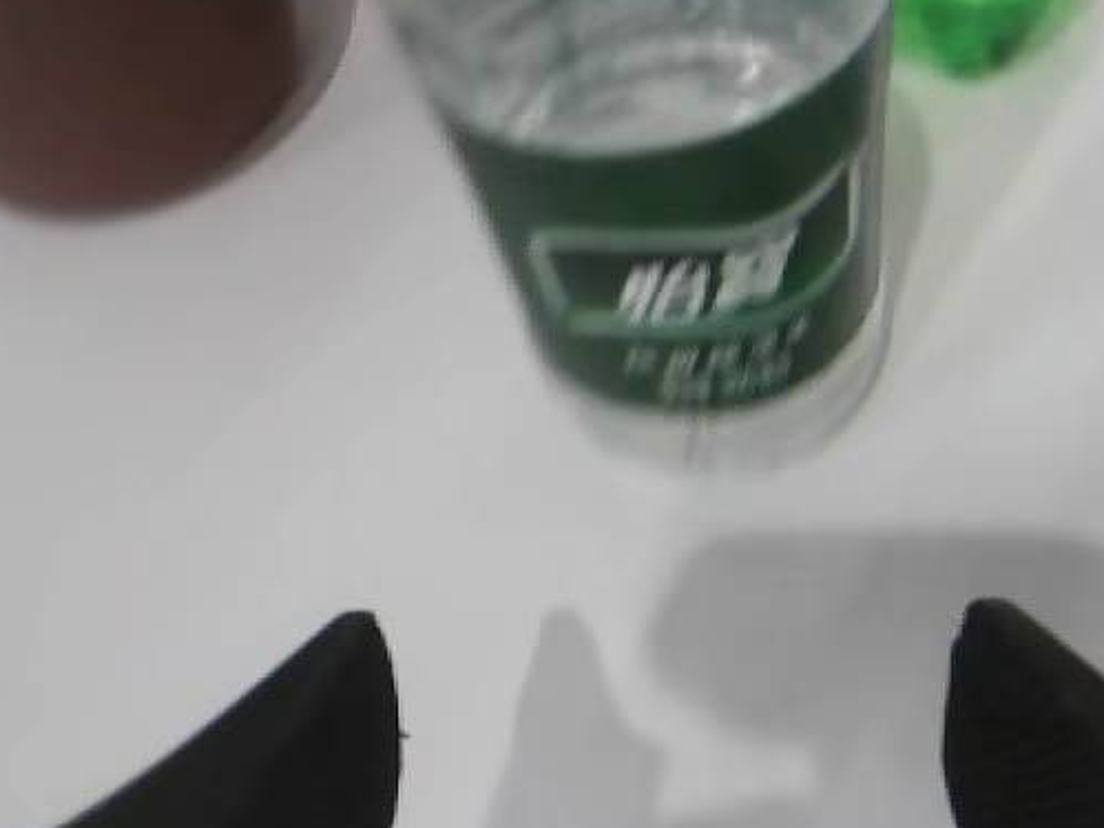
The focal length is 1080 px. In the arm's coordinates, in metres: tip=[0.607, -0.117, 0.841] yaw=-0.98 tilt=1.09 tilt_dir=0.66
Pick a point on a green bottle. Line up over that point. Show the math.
Green bottle: pixel (974, 23)
Going straight down, the gripper lands at: (689, 745)
Error right in the image ≈ 0.052 m
Error up in the image ≈ 0.112 m
Image right, in the arm's axes = (cos(yaw), sin(yaw)) = (cos(-0.98), sin(-0.98)) = (0.557, -0.830)
Image up, in the arm's axes = (-sin(yaw), cos(yaw)) = (0.830, 0.557)
Move = error right * image right + error up * image up = 0.052 * (0.557, -0.830) + 0.112 * (0.830, 0.557) = (0.122, 0.019) m
Target = tip + move = (0.607, -0.117) + (0.122, 0.019) = (0.729, -0.098) m
Distance to move = sqrt(0.122^2 + 0.019^2) = 0.123 m
Lined up before the move (within 0.02 m)? 0.123 >= 0.02, so no
